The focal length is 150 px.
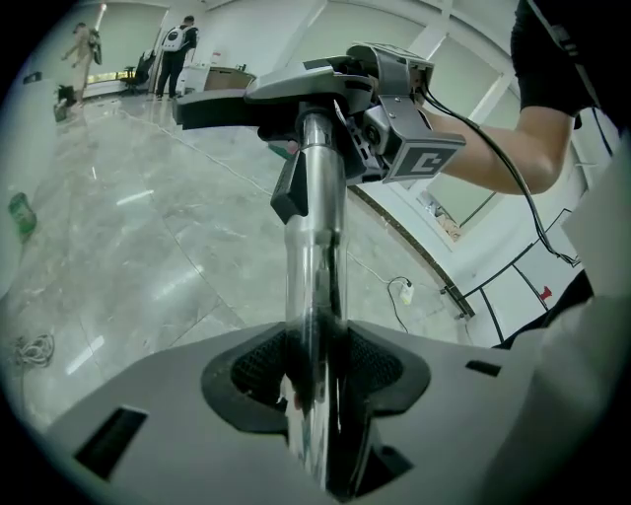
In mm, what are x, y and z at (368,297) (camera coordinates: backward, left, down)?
(-725, -279, 256)

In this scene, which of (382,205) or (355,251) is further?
(382,205)

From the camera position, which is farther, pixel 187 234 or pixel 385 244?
pixel 385 244

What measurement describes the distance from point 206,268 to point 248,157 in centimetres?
104.8

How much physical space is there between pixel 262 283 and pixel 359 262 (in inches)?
23.42

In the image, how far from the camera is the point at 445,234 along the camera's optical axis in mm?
1483

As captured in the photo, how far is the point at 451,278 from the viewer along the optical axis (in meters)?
1.57

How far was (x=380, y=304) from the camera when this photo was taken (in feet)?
2.40

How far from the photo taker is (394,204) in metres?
1.63

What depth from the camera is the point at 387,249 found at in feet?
4.03

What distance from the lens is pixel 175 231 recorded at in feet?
1.40

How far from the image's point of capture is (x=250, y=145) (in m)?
1.26

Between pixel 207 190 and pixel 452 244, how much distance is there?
2413mm

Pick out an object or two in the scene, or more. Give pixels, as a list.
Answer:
- wand (316, 276)
- nozzle (246, 93)

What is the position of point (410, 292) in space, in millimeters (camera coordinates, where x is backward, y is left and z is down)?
(-901, -664, 306)

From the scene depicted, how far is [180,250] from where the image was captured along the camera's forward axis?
40.7cm

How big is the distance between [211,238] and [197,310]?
27.0 cm
